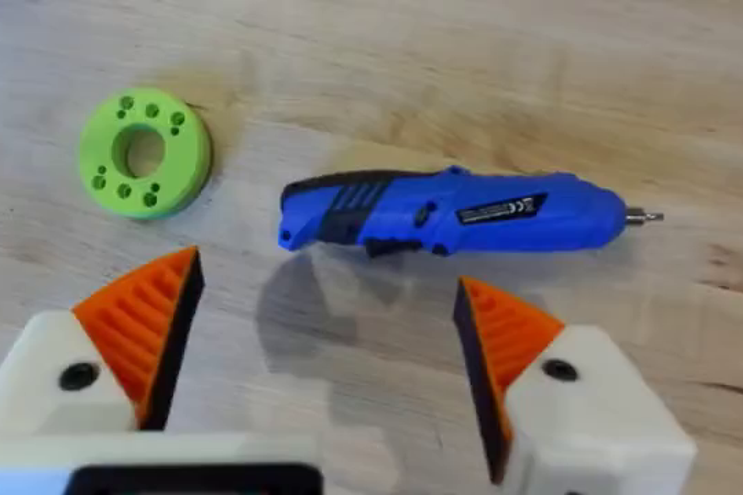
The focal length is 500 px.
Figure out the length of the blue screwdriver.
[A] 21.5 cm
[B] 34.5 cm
[A]
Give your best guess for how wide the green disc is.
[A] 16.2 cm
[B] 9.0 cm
[B]
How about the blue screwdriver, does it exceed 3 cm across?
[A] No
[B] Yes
[B]
